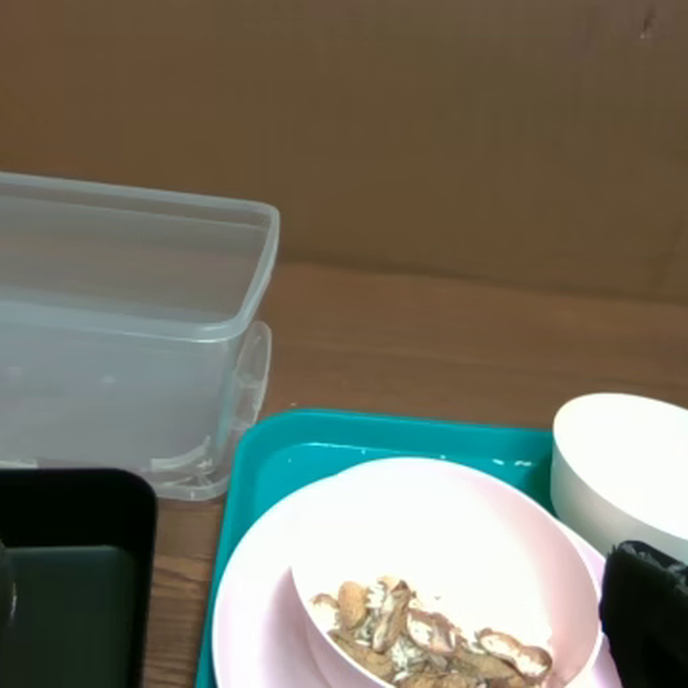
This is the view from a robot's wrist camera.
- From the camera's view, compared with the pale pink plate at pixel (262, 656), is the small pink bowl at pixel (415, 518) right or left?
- Right.
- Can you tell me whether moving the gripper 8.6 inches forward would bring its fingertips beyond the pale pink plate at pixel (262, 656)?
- Yep.
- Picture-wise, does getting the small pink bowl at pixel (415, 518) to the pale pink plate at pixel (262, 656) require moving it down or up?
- Down.
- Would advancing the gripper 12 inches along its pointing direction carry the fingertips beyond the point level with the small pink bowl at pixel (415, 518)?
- Yep.
